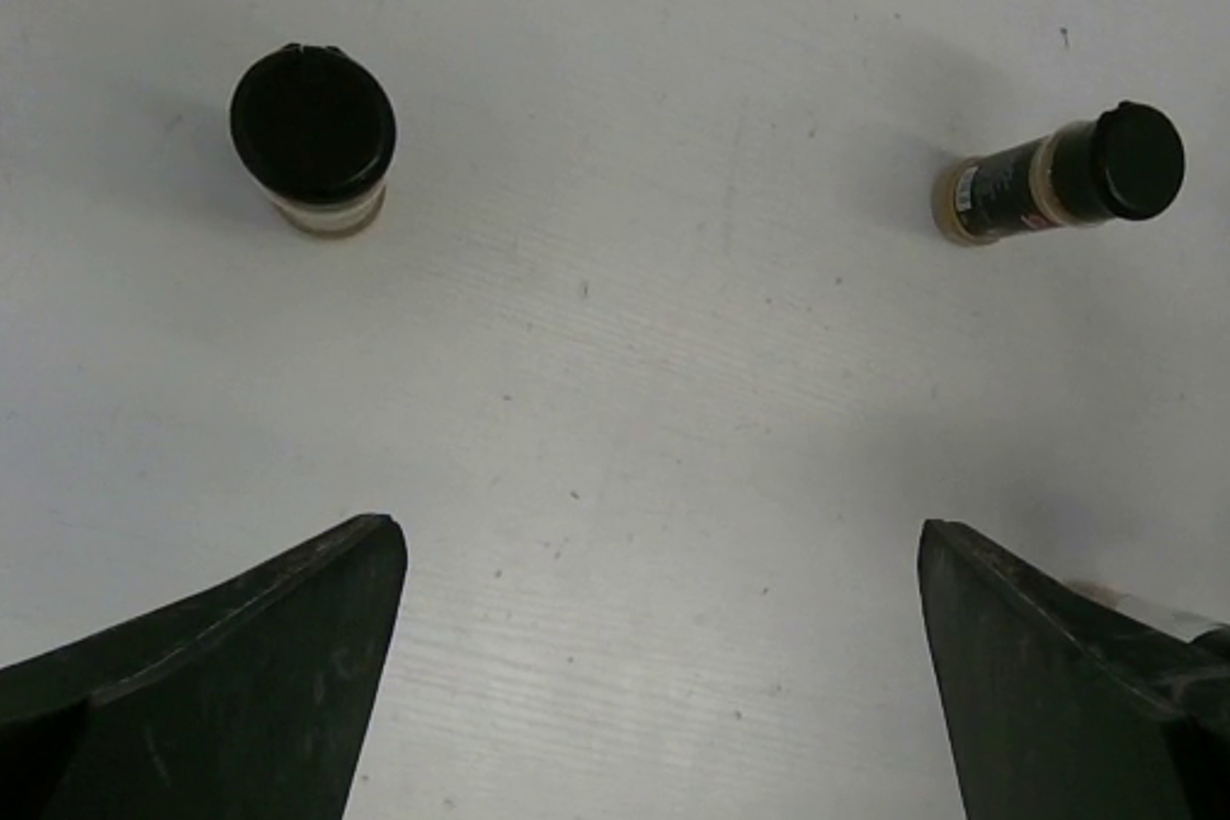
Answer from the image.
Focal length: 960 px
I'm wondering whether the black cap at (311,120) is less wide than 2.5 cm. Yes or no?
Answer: No.
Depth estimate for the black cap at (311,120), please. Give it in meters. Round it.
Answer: It's roughly 0.24 m from the lens.
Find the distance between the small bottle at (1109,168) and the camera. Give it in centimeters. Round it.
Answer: Somewhere near 33 cm.
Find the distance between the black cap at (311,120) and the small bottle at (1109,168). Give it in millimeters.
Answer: About 258 mm.
